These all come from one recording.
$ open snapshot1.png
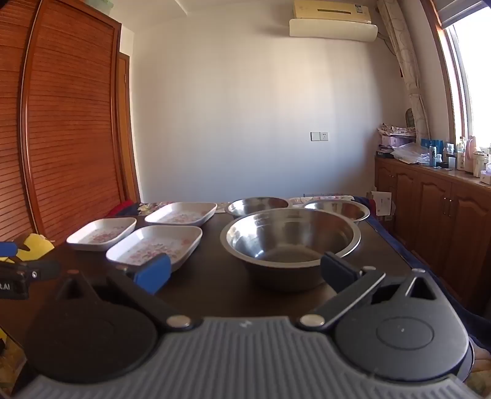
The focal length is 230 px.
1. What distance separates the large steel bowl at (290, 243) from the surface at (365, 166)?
209.2 centimeters
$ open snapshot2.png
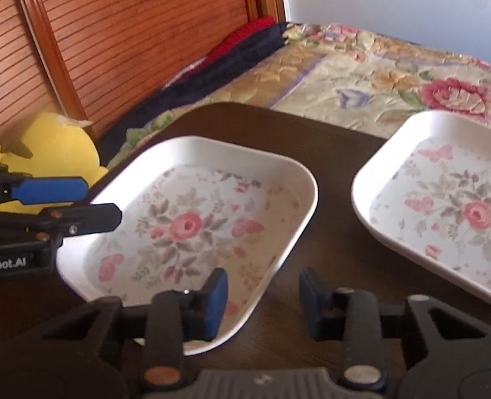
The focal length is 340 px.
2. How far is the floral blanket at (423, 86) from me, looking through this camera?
80.2 centimeters
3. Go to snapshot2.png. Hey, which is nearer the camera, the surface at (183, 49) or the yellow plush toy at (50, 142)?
The yellow plush toy at (50, 142)
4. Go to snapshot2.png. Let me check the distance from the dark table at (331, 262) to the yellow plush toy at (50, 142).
53.7 centimeters
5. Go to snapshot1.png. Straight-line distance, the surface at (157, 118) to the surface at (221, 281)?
228.2 centimeters
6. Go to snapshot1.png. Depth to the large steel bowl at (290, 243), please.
33.0 centimeters
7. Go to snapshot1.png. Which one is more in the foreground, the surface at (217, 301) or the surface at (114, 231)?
The surface at (217, 301)
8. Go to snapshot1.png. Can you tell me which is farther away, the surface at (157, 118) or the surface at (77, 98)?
The surface at (157, 118)
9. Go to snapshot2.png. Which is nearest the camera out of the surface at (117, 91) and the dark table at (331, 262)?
The dark table at (331, 262)
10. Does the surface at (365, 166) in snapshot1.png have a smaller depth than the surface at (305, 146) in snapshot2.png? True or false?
False
